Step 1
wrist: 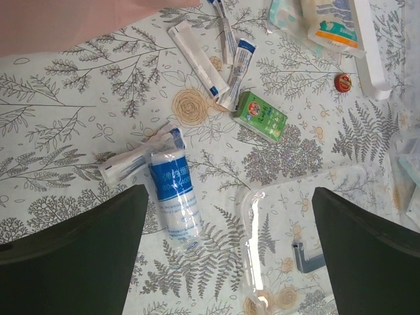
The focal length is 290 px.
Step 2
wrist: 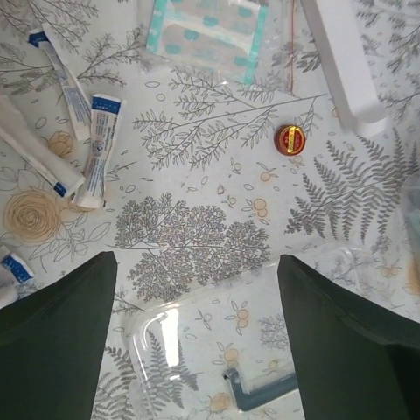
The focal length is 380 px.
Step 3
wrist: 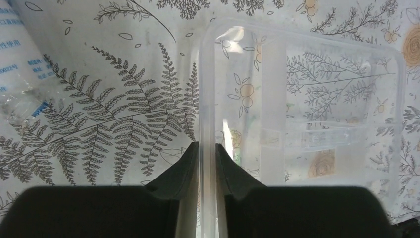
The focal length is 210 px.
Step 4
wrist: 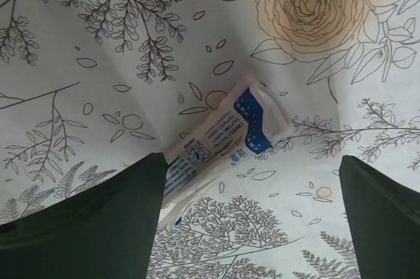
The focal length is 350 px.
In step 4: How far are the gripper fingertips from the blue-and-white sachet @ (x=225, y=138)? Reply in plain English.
Something like 1.6 cm.
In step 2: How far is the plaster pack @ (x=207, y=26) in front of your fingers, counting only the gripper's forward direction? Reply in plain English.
Approx. 21.8 cm.
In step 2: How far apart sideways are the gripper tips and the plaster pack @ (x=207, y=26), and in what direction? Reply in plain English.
0.5 cm to the right.
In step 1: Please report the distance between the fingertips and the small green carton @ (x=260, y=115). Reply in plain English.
18.8 cm.
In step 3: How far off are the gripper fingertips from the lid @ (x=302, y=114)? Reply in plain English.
I'd put it at 10.8 cm.
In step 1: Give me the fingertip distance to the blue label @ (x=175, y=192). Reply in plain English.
The blue label @ (x=175, y=192) is 12.8 cm away.
